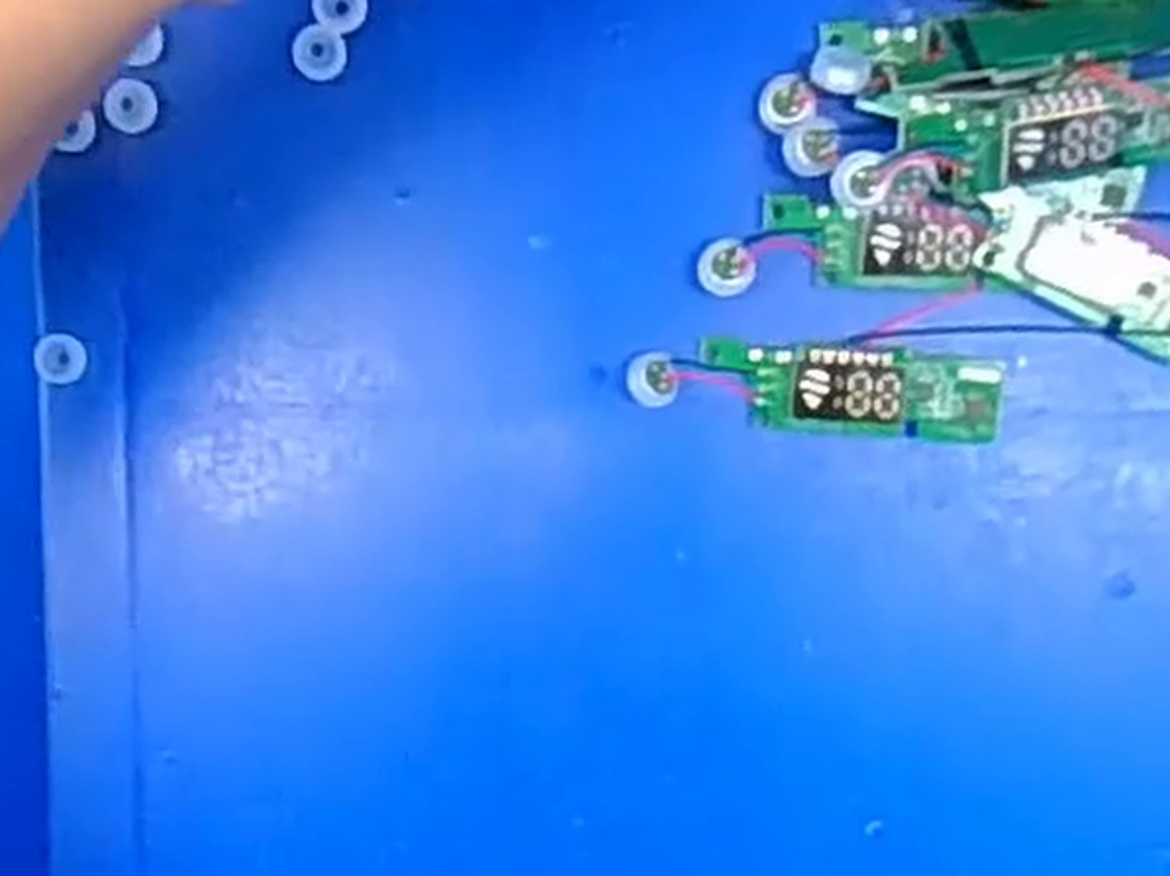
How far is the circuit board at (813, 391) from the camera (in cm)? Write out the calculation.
Endpoints: (624, 372), (1002, 401)
Real size ~ 5.5 cm
Size in pixels = sqrt((1002 - 624)**2 + (401 - 372)**2) = 379 px
Focal length ~ 1460 px
Depth = focal length * real size / size in pixels = 1460 * 5.5 / 379 = 21.2 cm
